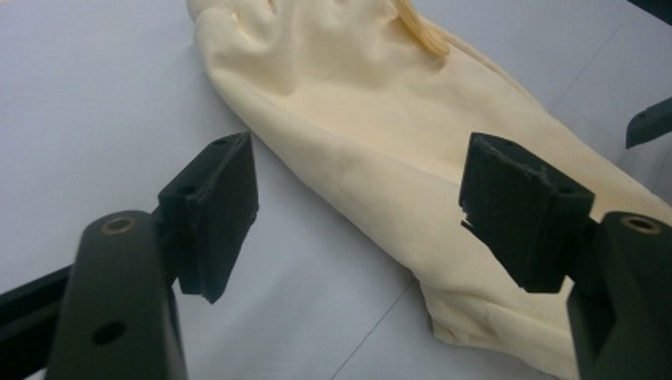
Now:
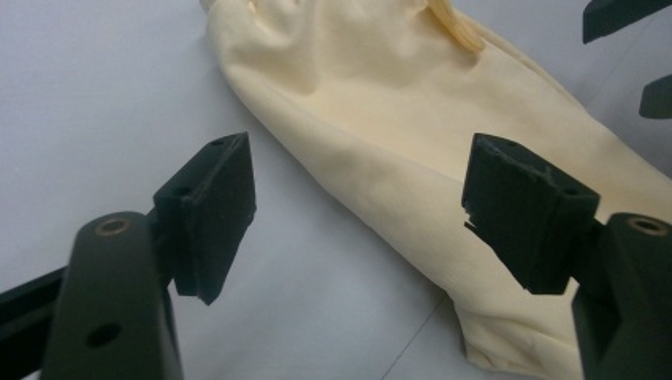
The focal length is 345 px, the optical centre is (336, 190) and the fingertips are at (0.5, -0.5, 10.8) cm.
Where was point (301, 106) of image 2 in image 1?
[281, 106]
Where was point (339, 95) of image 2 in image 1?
[317, 96]
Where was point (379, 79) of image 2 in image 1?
[354, 82]
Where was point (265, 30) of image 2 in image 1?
[246, 38]
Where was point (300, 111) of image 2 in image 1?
[281, 111]
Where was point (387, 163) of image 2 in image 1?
[364, 159]
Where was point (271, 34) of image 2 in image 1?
[252, 40]
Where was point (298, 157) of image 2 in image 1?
[280, 155]
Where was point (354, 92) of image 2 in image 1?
[330, 94]
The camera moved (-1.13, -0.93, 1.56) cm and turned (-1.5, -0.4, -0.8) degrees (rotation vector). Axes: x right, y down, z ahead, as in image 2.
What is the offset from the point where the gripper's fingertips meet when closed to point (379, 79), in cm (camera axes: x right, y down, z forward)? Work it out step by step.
Same point in image 1: (354, 82)
Lens distortion: small
Without the rotation = (354, 82) rotated by (1.5, 0.4, 0.8) degrees = (358, 72)
Shift in x = 358 − 379 = -21 px
Pixels from centre = 358 − 336 = 22 px
Depth = (focal length × move right − pixels from centre × move ahead) ÷ shift = (345 × (-1.13) − 22 × 1.56) ÷ (-21) = (-389.85 − 34.32) ÷ (-21) = -424.17 ÷ (-21) = 20.2 cm
Right of the camera = (x − centre x) × depth ÷ focal length = (379 − 336) × 20.2 ÷ 345 = 2.5 cm
Down from the camera = (y − centre y) × depth ÷ focal length = (79 − 190) × 20.2 ÷ 345 = -6.5 cm
Offset = (right, down, depth) − fingertips = (2.5, -6.5, 20.2) − (0.5, -0.5, 10.8) = (2.0, -6.0, 9.4) cm
Between the fingers? no
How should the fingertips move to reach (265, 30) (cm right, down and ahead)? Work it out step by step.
Same point in image 1: (246, 38)
Lens distortion: small
Without the rotation = (246, 38) rotated by (1.5, 0.4, 0.8) degrees = (250, 26)
Shift in x = 250 − 265 = -15 px
Pixels from centre = 250 − 336 = -86 px
Depth = (focal length × move right − pixels from centre × move ahead) ÷ shift = (345 × (-1.13) − (-86) × 1.56) ÷ (-15) = (-389.85 − (-134.16)) ÷ (-15) = -255.69 ÷ (-15) = 17.0 cm
Right of the camera = (x − centre x) × depth ÷ focal length = (265 − 336) × 17.0 ÷ 345 = -3.5 cm
Down from the camera = (y − centre y) × depth ÷ focal length = (30 − 190) × 17.0 ÷ 345 = -7.9 cm
Offset = (right, down, depth) − fingertips = (-3.5, -7.9, 17.0) − (0.5, -0.5, 10.8) = (-4.0, -7.4, 6.2) cm
Between the fingers? no
